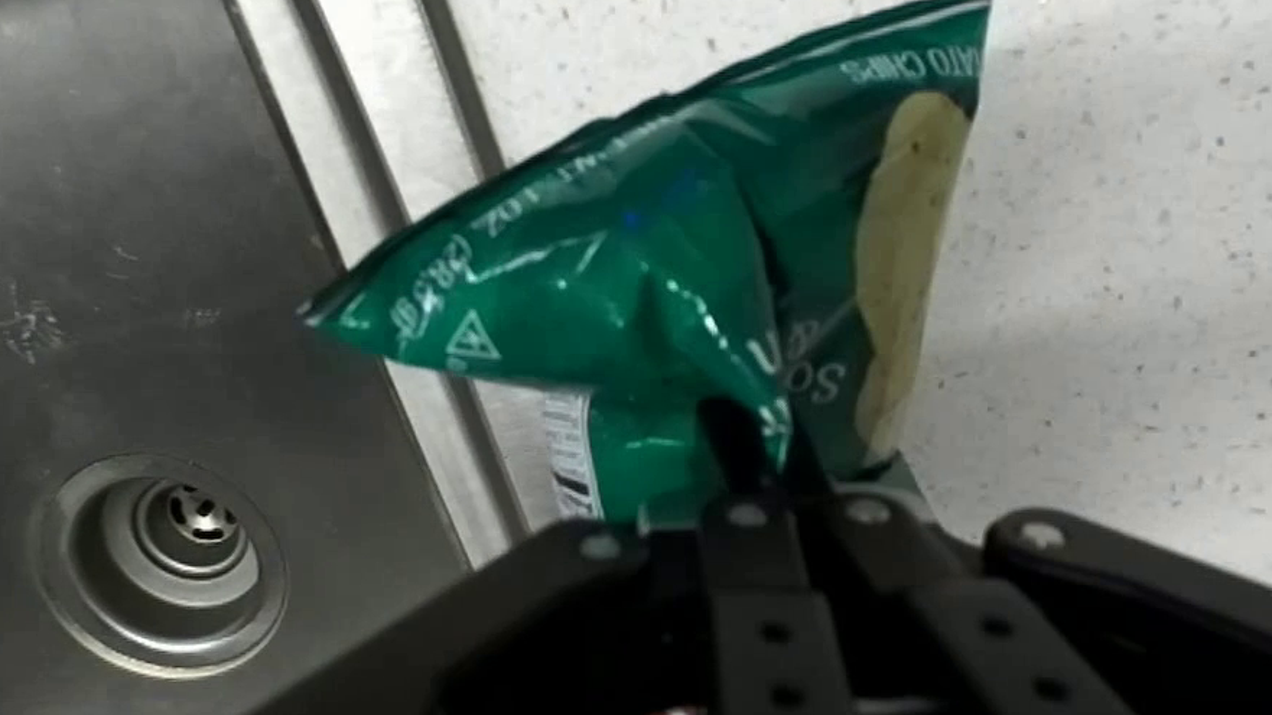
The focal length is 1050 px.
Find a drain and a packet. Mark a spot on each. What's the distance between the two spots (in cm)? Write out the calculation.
Drain: at (158, 558), depth: about 51.4 cm
Packet: at (690, 262), depth: about 13.4 cm
Offset across the image: about 23.9 cm
Depth offset = 51.4 - 13.4 = 38.0 cm
Distance = sqrt(offset across the image^2 + depth offset^2) = sqrt(23.9^2 + 38.0^2) = 44.9 cm
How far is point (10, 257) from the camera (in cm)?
42.3
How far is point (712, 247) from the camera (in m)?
0.135
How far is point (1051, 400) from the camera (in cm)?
29.0
